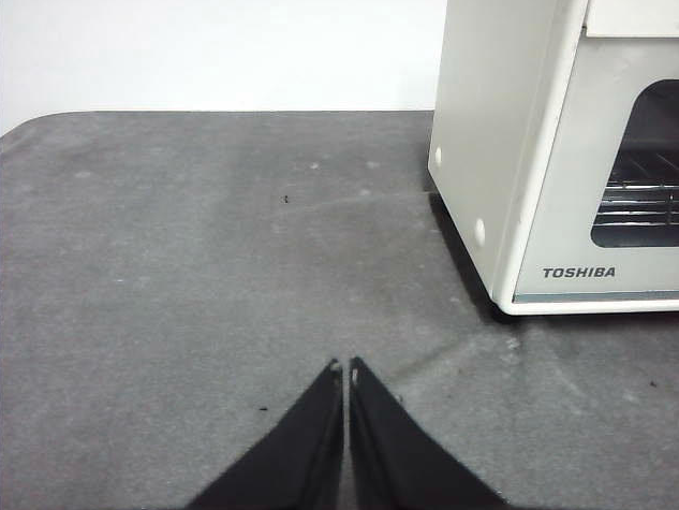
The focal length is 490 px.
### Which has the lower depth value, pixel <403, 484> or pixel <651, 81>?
pixel <403, 484>

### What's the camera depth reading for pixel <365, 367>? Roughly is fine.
approx. 0.11 meters

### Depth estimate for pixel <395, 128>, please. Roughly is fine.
approx. 0.64 meters

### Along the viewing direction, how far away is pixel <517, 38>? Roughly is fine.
approx. 0.24 meters

